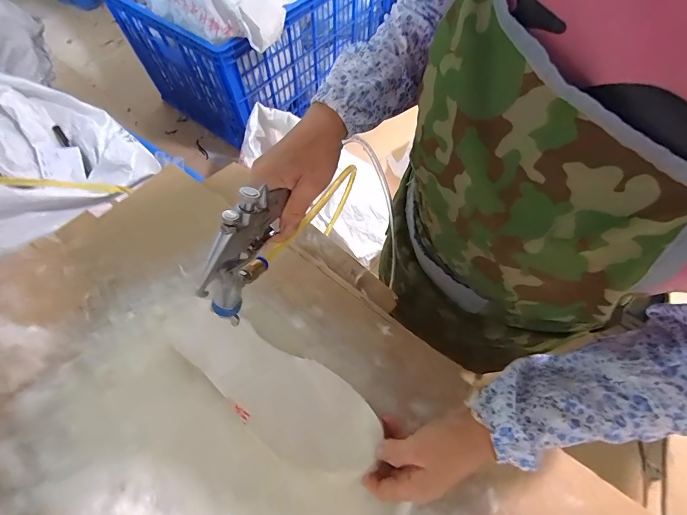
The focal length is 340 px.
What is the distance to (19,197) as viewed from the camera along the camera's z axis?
1.700 feet

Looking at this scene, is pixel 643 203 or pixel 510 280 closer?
pixel 643 203

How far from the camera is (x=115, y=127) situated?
674mm

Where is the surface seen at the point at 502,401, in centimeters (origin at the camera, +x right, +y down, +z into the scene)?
(13.2, 12.0, 28.1)

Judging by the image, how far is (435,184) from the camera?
11.88 inches

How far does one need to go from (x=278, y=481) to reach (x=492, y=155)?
34.6 centimetres

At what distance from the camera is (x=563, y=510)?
1.193ft

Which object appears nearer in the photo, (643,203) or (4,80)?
(643,203)

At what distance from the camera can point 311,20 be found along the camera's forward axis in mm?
1307

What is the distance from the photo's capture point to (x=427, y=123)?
10.77 inches

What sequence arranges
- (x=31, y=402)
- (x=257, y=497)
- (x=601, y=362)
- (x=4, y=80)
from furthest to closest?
(x=4, y=80) → (x=31, y=402) → (x=257, y=497) → (x=601, y=362)

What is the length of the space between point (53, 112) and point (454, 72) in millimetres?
757

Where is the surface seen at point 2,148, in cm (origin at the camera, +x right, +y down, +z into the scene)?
(-57.4, -18.4, 56.9)

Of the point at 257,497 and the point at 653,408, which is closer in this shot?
the point at 653,408

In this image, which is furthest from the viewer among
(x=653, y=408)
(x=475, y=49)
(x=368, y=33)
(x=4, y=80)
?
(x=368, y=33)

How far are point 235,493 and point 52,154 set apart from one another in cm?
65.5

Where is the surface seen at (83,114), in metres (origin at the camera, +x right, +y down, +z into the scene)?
(-0.496, -0.273, 0.643)

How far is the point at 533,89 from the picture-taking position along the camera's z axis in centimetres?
18.7

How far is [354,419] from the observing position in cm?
34.9

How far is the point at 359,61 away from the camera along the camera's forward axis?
315 mm

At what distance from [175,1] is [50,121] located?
0.686 metres

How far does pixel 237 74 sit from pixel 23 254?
37.55 inches

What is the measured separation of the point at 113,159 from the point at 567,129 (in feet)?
2.212
